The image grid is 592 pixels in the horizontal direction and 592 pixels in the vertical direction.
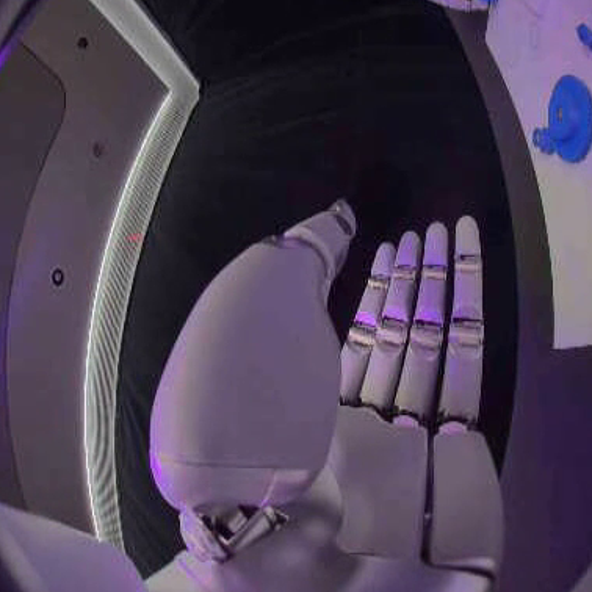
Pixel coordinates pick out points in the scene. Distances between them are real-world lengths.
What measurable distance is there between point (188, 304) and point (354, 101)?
92.6 cm

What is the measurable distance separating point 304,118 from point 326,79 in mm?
208

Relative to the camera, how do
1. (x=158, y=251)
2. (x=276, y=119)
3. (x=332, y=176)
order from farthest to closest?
1. (x=158, y=251)
2. (x=276, y=119)
3. (x=332, y=176)

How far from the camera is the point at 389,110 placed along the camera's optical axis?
0.566 meters

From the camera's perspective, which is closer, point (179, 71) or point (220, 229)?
point (220, 229)

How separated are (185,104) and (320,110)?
48.78 inches

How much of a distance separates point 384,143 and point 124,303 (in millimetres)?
1624

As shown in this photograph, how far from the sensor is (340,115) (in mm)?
660

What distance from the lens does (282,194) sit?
0.712 meters

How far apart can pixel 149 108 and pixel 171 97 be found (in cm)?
18.4

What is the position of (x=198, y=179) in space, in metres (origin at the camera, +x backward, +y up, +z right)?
(-1.012, 0.489, -0.532)

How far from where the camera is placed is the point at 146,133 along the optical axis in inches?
43.97

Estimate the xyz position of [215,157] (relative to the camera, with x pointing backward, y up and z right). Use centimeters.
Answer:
(-97.9, 56.8, -43.0)

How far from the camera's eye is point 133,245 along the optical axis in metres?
1.189

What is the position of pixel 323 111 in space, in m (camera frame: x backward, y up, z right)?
(-0.700, 0.570, 0.097)

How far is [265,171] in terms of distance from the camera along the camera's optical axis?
776mm

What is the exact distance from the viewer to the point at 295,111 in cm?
77.3

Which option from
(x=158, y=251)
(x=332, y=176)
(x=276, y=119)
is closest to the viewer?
(x=332, y=176)

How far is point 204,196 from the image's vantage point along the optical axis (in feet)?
3.102

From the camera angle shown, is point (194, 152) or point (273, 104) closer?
point (273, 104)

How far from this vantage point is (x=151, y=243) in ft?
3.789

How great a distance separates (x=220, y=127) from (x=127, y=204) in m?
0.747

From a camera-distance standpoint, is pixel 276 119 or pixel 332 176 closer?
pixel 332 176
